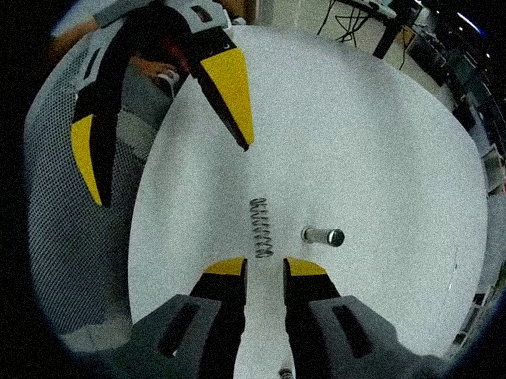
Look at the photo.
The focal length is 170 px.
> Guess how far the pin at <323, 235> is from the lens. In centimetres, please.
Roughly 9.8 centimetres.
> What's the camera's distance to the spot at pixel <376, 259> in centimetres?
Roughly 14.0 centimetres.
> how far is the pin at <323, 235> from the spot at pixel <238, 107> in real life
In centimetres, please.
The distance is about 8.8 centimetres.
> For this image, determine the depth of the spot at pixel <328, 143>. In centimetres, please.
Estimated at 17.2 centimetres.
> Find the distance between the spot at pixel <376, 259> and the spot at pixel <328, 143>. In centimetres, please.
I get 14.4 centimetres.
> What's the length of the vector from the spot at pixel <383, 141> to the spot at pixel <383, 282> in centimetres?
It's about 18.3 centimetres.
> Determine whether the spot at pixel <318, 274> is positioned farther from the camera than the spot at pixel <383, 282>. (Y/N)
N
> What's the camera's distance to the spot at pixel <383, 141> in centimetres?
Depth: 17.8 centimetres.
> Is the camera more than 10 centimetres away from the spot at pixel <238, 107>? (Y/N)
N
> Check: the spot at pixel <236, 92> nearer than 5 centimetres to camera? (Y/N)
N
